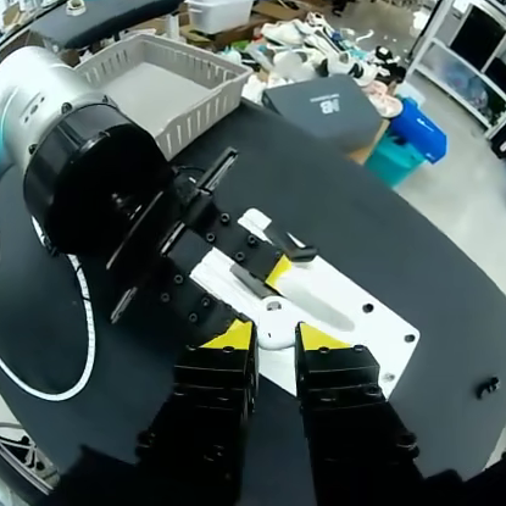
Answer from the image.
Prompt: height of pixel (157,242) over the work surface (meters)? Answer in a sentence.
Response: Measured up from the work surface, pixel (157,242) is at 0.167 metres.

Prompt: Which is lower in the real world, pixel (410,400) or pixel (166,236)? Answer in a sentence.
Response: The one that's lower is pixel (410,400).

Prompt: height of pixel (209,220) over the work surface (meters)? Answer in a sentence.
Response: Pixel (209,220) is 0.172 metres above the work surface.

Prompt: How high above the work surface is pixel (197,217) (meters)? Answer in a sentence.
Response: Pixel (197,217) is 0.176 metres above the work surface.

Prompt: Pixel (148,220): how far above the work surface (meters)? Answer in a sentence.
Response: Pixel (148,220) is 0.177 metres above the work surface.

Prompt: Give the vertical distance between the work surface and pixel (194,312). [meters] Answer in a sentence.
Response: Measured up from the work surface, pixel (194,312) is at 0.160 metres.

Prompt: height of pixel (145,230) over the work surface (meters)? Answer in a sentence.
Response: Measured up from the work surface, pixel (145,230) is at 0.174 metres.

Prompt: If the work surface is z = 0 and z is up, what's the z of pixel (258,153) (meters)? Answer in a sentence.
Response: Relative to the work surface, the height of pixel (258,153) is 0.000 metres.

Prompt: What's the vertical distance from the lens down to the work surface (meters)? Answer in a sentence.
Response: The camera is 0.308 metres above the work surface.

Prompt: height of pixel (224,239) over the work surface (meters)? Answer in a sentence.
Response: Relative to the work surface, the height of pixel (224,239) is 0.169 metres.

